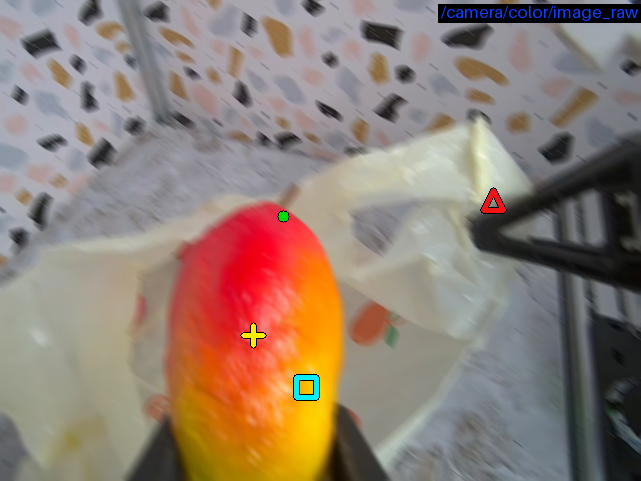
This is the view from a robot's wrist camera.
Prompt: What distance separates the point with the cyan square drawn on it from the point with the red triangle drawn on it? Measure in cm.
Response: 18.3 cm.

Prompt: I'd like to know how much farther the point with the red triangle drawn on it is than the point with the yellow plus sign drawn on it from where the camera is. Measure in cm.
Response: 14.7 cm.

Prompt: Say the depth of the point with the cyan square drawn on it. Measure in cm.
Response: 7.8 cm.

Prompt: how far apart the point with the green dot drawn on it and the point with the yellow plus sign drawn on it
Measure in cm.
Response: 3.4 cm.

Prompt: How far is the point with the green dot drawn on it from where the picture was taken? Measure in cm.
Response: 9.6 cm.

